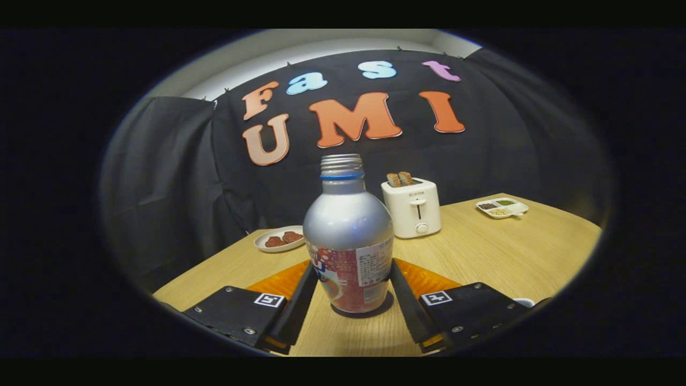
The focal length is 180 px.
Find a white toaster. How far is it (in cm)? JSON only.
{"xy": [413, 208], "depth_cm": 43.2}
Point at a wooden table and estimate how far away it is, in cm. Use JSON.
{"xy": [482, 252], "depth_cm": 27.7}
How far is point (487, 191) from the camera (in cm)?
67.2
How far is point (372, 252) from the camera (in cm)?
10.9
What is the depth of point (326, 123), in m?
0.792
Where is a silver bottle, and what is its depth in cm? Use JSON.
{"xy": [348, 236], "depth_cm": 10.4}
